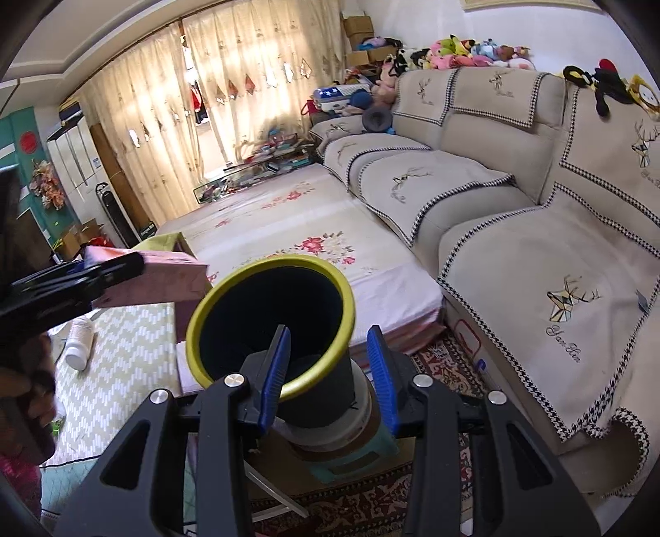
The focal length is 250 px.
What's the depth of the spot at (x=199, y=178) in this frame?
About 2.40m.

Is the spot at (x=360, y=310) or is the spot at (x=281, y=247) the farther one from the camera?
The spot at (x=281, y=247).

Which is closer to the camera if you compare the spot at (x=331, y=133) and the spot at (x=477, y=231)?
The spot at (x=477, y=231).

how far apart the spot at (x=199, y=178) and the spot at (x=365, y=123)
About 1.82m.

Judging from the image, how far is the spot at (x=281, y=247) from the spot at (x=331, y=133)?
About 1.08m.

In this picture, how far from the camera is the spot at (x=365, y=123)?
About 1.75m.

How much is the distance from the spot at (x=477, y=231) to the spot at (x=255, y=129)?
About 2.55m.

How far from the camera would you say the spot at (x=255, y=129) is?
About 2.37m.

